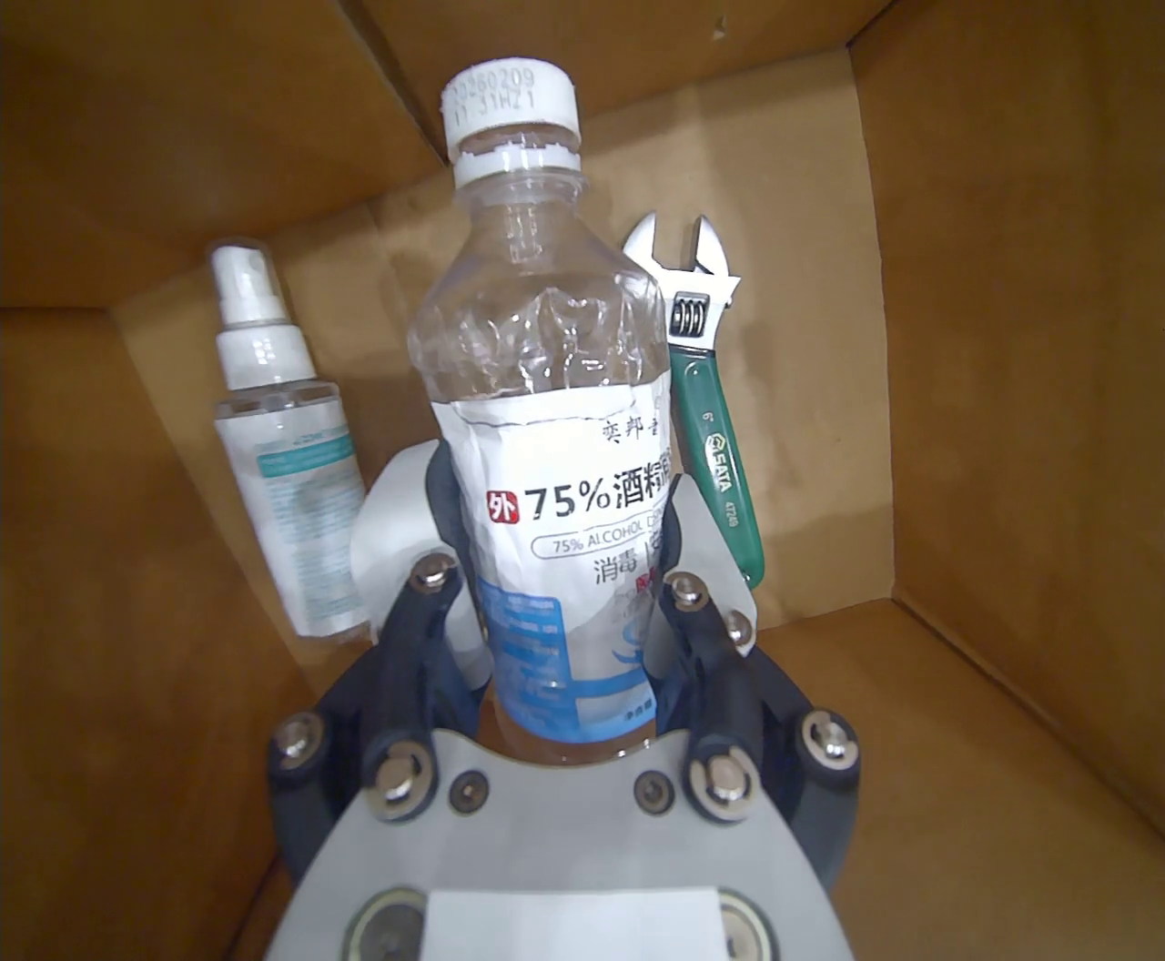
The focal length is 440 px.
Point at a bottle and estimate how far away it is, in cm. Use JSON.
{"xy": [540, 341], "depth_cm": 8.9}
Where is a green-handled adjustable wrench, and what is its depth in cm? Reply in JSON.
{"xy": [697, 295], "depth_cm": 15.1}
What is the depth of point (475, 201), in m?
0.098
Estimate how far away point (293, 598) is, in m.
0.153
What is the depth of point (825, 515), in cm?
19.1
